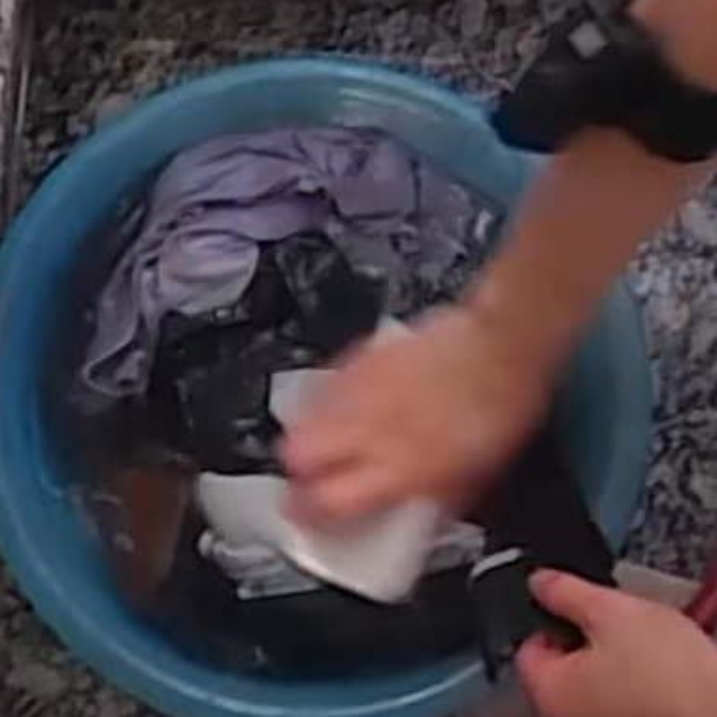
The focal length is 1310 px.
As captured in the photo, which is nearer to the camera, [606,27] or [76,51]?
[606,27]

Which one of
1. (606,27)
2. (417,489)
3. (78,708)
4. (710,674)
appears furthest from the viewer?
(78,708)

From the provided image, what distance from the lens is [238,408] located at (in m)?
0.71

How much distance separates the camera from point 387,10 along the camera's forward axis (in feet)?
2.77

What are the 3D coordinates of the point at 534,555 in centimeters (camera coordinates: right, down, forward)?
(8.6, 9.6, 66.4)

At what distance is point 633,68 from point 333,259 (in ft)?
0.87

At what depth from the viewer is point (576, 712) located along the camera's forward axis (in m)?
0.60

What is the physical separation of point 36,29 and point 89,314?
21.9cm

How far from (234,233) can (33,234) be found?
0.11 m

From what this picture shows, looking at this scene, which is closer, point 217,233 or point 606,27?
point 606,27

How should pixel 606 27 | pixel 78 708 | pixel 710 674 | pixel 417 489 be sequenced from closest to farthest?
pixel 606 27 < pixel 710 674 < pixel 417 489 < pixel 78 708

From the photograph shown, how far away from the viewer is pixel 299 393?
0.71 meters

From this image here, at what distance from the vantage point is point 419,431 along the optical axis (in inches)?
26.03

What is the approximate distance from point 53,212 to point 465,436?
0.26 metres

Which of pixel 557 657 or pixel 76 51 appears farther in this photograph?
pixel 76 51

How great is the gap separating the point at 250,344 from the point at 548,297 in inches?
6.80

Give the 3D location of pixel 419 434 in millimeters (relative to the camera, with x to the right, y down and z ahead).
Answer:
(30, 37, 661)

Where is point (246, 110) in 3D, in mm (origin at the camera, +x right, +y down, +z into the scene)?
(-62, -138, 719)

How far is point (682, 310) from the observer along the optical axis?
829 millimetres

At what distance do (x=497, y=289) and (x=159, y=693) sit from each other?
0.26 meters

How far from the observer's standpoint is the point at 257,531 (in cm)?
69.2

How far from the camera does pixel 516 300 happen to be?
0.64m

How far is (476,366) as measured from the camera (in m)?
0.65
